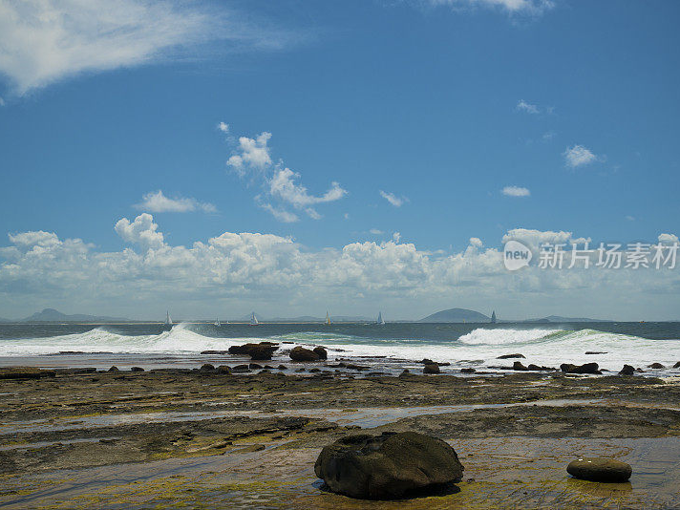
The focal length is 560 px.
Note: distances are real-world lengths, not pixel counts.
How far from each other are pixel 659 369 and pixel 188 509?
30820 millimetres

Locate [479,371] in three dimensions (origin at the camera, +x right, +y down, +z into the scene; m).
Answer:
(7.40, 6.20, 29.51)

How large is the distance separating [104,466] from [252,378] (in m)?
16.0

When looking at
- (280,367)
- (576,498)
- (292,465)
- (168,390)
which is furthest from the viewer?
(280,367)

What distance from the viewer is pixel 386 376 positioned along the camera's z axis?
26.4 m

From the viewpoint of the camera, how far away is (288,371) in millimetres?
30809

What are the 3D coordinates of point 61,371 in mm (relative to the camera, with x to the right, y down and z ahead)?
(-14384, 6005, 28559)

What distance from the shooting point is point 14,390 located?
19826 mm

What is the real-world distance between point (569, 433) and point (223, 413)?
840cm

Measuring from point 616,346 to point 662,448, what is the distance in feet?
140

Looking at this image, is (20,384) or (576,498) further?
(20,384)

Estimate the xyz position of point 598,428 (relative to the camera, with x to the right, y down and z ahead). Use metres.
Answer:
(5.76, 3.87, 12.47)

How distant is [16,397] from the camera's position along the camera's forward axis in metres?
17.7

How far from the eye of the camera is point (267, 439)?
36.3 ft

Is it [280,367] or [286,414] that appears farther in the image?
[280,367]

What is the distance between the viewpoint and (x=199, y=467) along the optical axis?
8.85 m

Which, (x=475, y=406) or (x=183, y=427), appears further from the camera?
(x=475, y=406)

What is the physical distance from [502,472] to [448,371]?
21386mm

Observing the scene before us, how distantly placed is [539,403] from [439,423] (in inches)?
208

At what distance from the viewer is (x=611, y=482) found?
7.93m

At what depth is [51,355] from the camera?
46.4 m

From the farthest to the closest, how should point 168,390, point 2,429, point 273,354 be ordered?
point 273,354 → point 168,390 → point 2,429

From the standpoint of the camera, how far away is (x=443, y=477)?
7.59m
